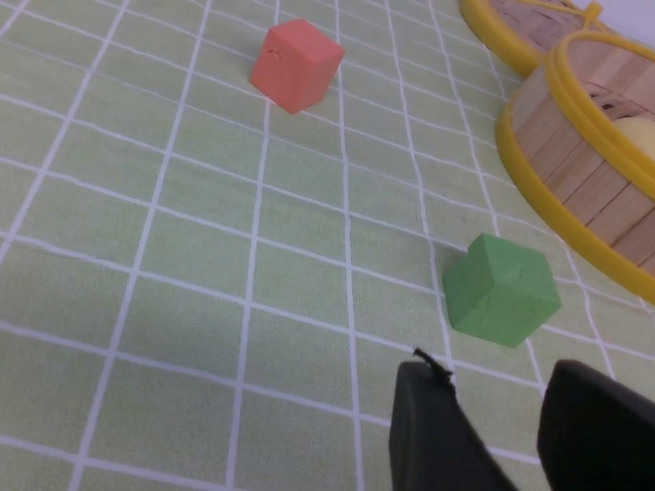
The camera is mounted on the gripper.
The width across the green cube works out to 2.1 inches.
